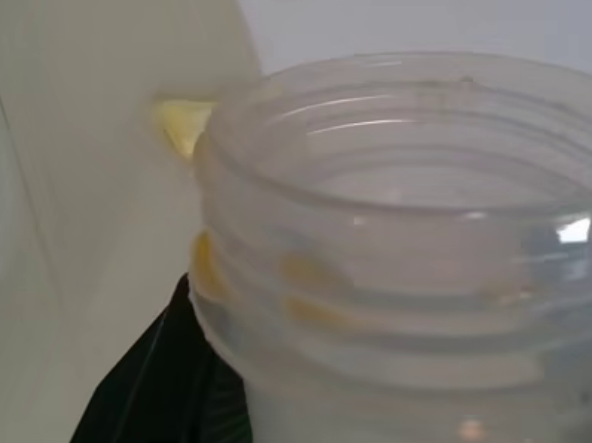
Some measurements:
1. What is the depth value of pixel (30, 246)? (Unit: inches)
12.0 inches.
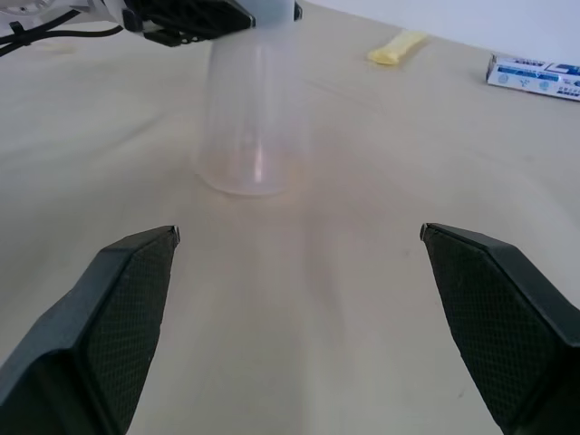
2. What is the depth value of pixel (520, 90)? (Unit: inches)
19.0 inches.
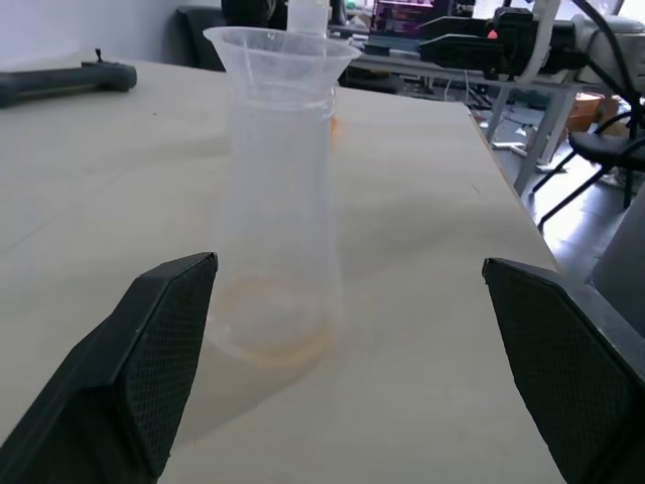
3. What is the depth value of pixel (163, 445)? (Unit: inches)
2.7 inches.
